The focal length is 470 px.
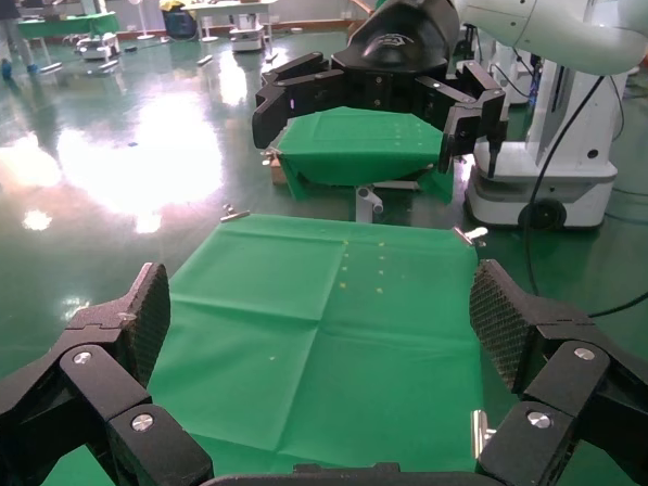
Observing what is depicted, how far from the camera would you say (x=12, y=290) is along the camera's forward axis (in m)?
1.90

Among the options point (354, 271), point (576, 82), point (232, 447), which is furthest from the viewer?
point (576, 82)

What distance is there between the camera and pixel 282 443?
614mm

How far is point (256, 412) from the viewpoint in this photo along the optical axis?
2.132 feet

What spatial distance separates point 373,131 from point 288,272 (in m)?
0.83

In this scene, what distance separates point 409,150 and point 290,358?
921 mm

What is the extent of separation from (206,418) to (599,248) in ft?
6.22

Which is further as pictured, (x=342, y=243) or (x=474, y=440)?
(x=342, y=243)

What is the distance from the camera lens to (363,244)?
1.02m

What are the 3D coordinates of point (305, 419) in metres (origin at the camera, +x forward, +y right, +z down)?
(0.647, -0.027, 0.244)

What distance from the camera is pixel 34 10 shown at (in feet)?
17.16

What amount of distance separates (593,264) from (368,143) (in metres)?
1.08

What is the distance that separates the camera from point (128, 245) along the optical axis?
86.80 inches

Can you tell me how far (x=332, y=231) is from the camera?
106.6cm

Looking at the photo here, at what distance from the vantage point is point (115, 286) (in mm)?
1943

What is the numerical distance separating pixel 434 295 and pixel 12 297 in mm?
1796

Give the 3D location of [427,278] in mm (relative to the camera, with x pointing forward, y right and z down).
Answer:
(925, 196, 68)

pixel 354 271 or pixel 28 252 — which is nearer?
pixel 354 271

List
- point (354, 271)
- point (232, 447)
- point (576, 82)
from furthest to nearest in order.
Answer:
1. point (576, 82)
2. point (354, 271)
3. point (232, 447)

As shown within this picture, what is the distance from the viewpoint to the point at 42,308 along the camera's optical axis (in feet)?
5.95

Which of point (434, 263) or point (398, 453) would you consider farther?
point (434, 263)

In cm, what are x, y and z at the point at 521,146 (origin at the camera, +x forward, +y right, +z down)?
(219.8, 88.2, -43.1)

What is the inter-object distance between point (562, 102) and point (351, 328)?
1603 mm
